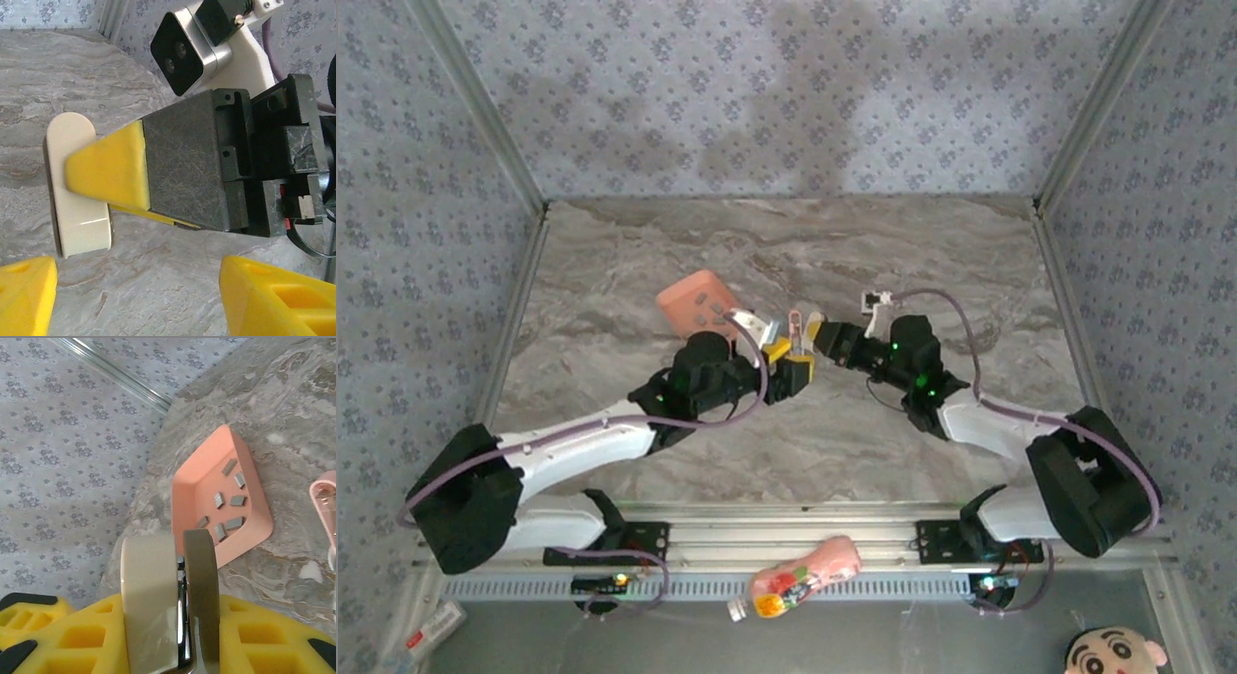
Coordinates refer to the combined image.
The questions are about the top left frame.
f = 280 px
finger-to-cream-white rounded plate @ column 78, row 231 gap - 3.5 centimeters
